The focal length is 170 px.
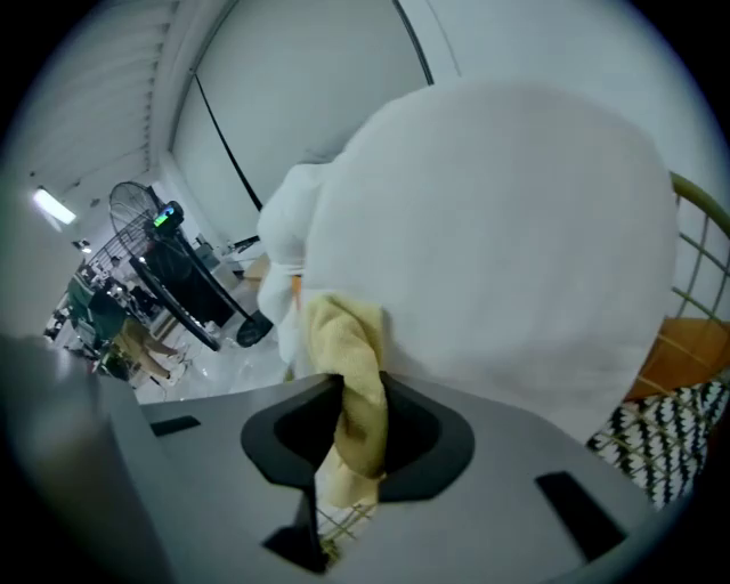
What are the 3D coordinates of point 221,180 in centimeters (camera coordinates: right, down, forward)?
(-166.1, -123.3, 145.1)

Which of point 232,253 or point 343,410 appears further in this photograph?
point 232,253

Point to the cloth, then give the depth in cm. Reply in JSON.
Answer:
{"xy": [351, 381], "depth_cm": 8.9}

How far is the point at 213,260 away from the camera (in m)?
2.195

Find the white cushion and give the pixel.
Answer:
[502,251]

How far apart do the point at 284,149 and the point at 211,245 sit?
2.462 metres

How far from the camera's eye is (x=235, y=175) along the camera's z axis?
1.326 metres

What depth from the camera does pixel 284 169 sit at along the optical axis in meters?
1.117

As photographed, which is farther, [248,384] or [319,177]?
[248,384]

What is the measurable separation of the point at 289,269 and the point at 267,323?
1002 mm

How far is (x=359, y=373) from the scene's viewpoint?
89 millimetres

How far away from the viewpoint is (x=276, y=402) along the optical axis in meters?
0.061

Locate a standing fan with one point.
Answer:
(171, 264)

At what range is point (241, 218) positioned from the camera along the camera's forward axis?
70.75 inches

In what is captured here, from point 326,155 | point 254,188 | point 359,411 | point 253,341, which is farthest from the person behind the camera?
point 254,188

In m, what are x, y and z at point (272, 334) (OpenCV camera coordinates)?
(-0.663, 0.343, 1.113)

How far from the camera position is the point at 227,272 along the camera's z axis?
212.5 centimetres

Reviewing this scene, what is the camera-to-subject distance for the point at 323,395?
0.077m

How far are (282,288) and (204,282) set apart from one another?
1.616 m

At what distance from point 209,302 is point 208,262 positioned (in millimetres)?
1317
